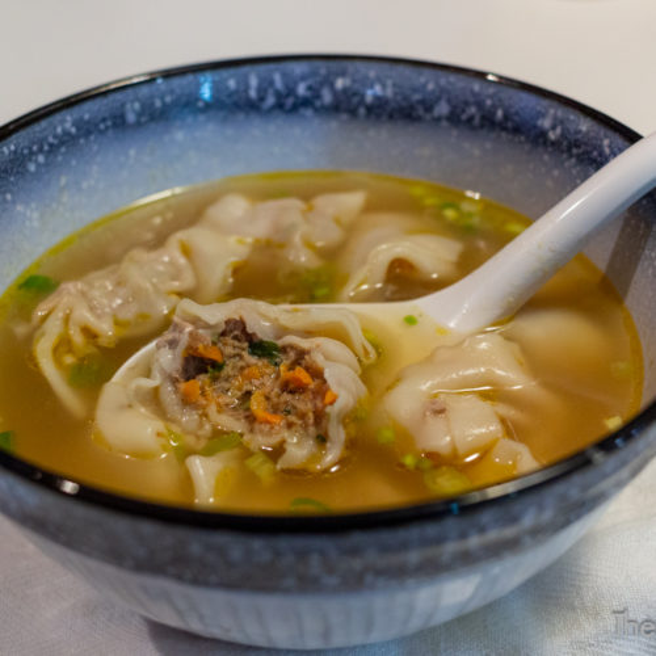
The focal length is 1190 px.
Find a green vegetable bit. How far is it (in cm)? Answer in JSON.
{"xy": [446, 480], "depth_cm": 25.2}
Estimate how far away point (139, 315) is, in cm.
30.3
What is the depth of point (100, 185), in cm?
34.1
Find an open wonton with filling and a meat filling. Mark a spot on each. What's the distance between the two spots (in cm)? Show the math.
Open wonton with filling: at (240, 389), depth ~ 27.1 cm
Meat filling: at (255, 382), depth ~ 27.1 cm
Gap in the image plane ~ 0.4 cm
Depth gap = 27.1 - 27.1 = 0.0 cm
Straight-line distance = sqrt(gap in the image plane**2 + depth gap**2) = sqrt(0.4**2 + 0.0**2) = 0.4 cm
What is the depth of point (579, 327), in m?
0.294
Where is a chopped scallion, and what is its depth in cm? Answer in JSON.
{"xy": [222, 444], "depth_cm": 26.2}
